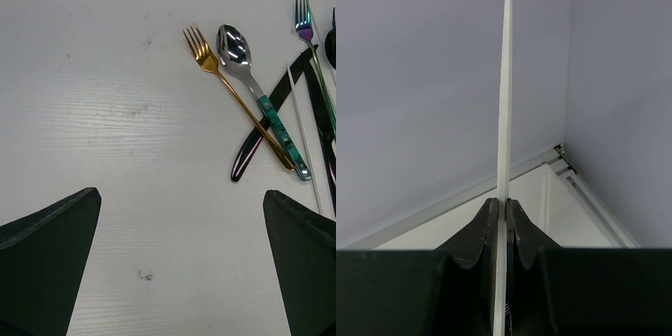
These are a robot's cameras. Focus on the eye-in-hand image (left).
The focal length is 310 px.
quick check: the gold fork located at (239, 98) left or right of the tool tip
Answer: Going by the photo, right.
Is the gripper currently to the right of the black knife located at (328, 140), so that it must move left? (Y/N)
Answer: N
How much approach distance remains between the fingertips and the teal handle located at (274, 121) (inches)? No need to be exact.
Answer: Close to 7 in.
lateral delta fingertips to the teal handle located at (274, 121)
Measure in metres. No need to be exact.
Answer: Just about 0.10 m right.
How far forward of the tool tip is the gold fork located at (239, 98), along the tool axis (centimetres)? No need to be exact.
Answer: About 21 cm, forward only.
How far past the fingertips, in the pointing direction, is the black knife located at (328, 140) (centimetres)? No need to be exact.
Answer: That'd be 18 cm.
